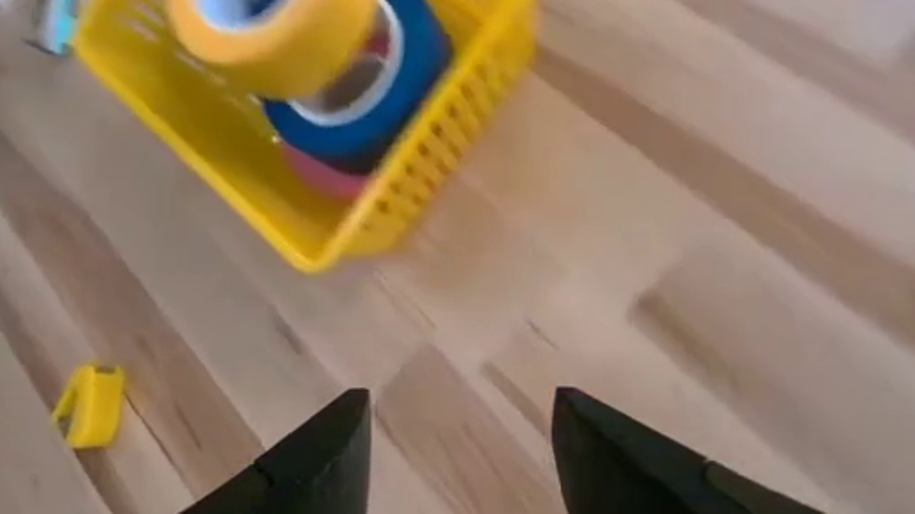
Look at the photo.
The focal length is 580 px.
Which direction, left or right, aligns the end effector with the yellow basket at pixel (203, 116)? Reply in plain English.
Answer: In this image, the yellow basket at pixel (203, 116) sits on the gripper's left.
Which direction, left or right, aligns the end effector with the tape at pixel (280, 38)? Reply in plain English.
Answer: In this image, the tape at pixel (280, 38) sits on the gripper's left.
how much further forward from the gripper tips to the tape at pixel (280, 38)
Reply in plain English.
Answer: The gripper's remaining advance to be level with the tape at pixel (280, 38) is 7.6 centimeters.
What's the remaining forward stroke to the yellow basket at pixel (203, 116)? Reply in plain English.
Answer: Only counting the approach direction, the yellow basket at pixel (203, 116) is forward of the fingertip plane by 14.4 centimeters.
